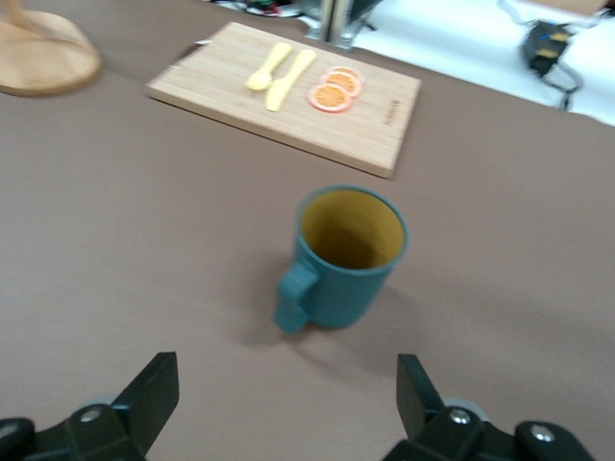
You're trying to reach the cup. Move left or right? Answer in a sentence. Horizontally, the cup is offset from the gripper to the right.
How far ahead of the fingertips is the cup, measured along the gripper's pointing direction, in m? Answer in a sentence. The cup lies ahead of the gripper tips, along the gripper axis, by 0.160 metres.
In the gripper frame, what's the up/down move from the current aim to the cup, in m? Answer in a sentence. The up/down offset of the cup from the tool axis, in the gripper's frame, is 0.048 metres up.
